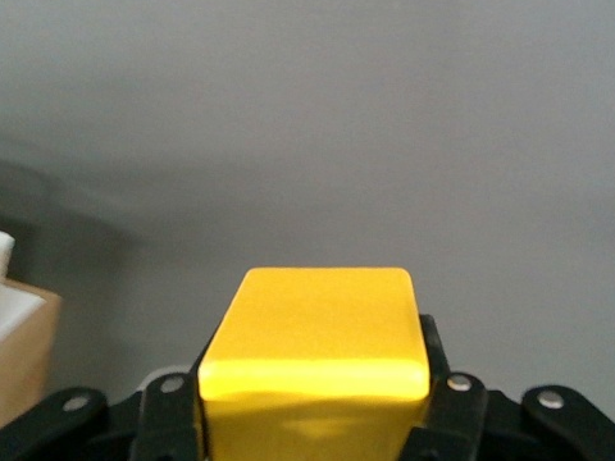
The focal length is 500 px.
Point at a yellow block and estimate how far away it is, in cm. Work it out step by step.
Position in the image: (314, 372)
Opposite edges: (199, 373), (428, 373)
Span in pixels = 428 − 199 = 229 px
Real span ≈ 5.0 cm
Depth = focal length × real span ÷ span in pixels = 500 × 5.0 ÷ 229 = 10.9 cm
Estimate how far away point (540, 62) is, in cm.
52.6
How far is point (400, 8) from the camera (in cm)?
51.0
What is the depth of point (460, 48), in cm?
52.2
